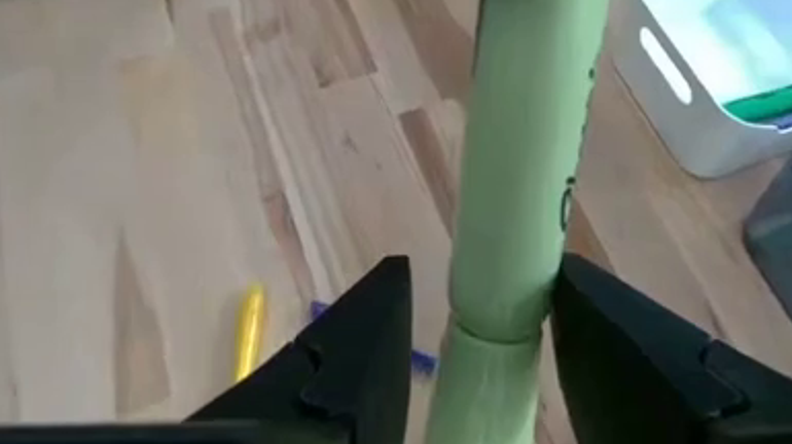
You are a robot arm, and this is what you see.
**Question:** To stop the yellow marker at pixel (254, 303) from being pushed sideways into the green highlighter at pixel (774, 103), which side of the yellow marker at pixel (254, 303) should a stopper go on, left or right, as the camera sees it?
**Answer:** right

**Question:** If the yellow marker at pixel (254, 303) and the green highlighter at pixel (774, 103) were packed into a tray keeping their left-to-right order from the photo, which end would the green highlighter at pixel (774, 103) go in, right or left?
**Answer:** right

